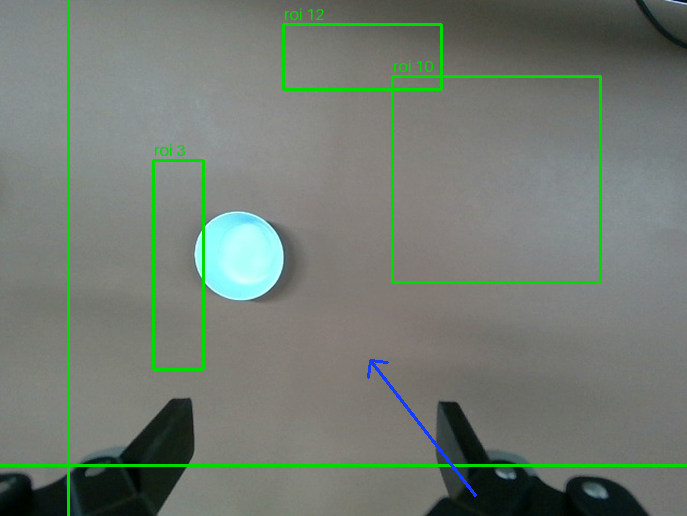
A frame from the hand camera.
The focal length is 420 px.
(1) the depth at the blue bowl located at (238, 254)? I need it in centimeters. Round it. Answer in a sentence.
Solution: Its depth is about 60 cm.
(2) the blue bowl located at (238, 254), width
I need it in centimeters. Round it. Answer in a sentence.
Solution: I'd put it at 12 cm.
